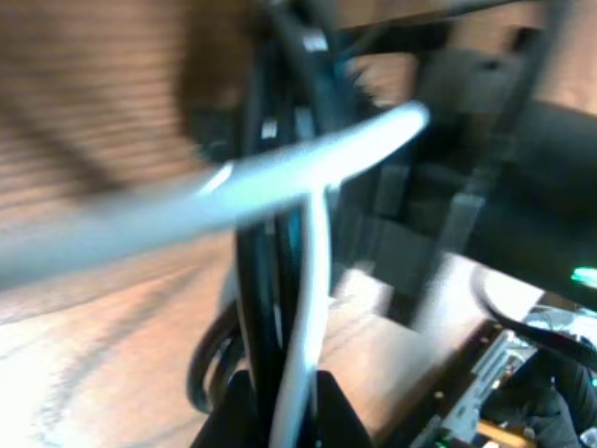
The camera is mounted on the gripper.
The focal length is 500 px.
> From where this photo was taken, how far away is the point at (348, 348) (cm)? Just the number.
32.1
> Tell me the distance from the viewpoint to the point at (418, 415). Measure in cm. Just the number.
41.1
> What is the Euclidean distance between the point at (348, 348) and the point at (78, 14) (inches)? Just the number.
9.6
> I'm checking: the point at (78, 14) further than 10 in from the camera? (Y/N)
N.
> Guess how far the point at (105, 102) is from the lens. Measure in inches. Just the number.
6.5
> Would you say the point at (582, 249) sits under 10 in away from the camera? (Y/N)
Y.
